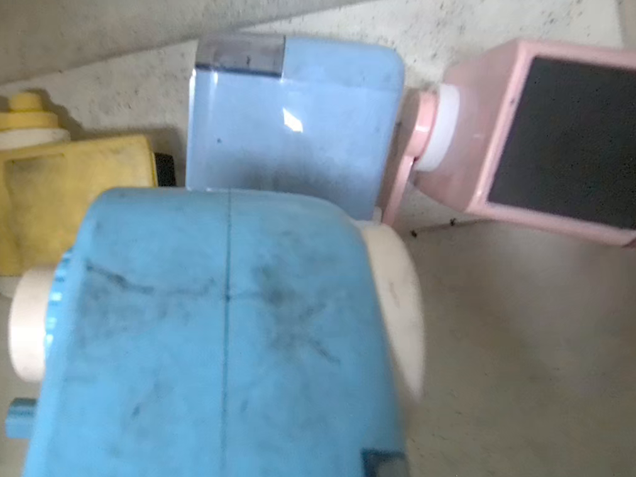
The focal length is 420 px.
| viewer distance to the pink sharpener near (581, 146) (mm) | 161 |
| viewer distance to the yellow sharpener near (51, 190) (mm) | 161 |
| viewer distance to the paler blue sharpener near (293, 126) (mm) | 158 |
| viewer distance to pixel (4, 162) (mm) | 156 |
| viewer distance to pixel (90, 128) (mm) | 187 |
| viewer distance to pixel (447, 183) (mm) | 182 |
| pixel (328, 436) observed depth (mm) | 63 |
